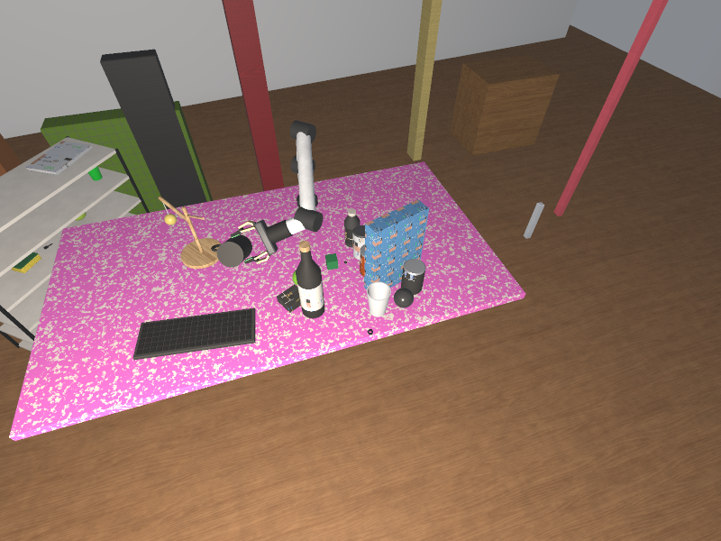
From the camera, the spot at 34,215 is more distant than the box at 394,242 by 2 feet.
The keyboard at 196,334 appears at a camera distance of 4 feet.
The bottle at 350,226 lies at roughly 5 feet from the camera.
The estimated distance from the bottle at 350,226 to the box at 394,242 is 1 foot.
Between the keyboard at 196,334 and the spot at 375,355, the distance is 3 feet.
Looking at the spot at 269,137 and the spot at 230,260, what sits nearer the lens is the spot at 230,260.
